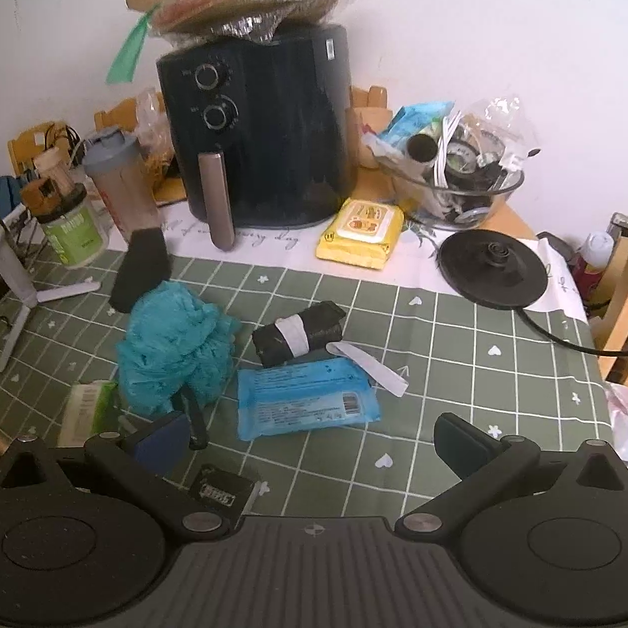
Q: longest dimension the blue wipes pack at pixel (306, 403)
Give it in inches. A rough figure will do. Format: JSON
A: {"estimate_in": 5}
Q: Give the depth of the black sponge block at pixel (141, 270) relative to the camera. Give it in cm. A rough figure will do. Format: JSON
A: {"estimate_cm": 42}
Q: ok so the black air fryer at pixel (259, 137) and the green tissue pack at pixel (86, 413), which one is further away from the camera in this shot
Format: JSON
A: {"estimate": "black air fryer"}
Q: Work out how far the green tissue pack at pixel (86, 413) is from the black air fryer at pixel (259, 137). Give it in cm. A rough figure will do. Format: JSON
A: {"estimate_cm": 38}
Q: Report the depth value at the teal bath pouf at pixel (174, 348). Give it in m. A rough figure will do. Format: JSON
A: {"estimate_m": 0.31}
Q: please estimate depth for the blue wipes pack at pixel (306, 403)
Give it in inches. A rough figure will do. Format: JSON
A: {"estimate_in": 13}
